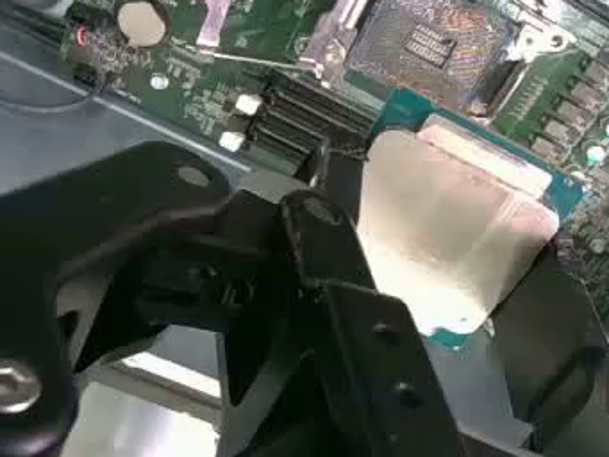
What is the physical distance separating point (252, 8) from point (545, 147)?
0.14 m

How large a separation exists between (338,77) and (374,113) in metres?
0.02

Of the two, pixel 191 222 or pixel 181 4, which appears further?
pixel 181 4

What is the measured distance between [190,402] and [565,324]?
14.0 cm

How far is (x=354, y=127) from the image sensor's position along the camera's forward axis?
33.2 cm

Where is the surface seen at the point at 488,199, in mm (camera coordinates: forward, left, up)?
(138, -37, 6)

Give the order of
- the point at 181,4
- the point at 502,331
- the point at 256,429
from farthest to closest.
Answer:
the point at 181,4
the point at 502,331
the point at 256,429

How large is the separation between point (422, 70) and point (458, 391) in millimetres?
139

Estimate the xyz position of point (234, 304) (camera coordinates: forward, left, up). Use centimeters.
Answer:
(10.8, 1.0, -1.1)

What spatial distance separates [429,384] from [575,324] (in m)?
0.06

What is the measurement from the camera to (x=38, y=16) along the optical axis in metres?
0.34

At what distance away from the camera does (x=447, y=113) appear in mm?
134

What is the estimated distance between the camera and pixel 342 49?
1.009ft

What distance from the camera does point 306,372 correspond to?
89mm

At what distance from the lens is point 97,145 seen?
0.31 meters

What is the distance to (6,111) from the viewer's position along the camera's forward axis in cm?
30.2

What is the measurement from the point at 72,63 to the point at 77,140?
4.8cm

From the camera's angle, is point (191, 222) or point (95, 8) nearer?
point (191, 222)

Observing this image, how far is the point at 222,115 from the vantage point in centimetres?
34.0

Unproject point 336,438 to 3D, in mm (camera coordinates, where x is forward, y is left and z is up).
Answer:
(75, -4, -22)

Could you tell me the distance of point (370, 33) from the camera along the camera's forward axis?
0.30 meters

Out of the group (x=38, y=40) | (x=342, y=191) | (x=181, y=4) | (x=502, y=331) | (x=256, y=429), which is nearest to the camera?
(x=256, y=429)
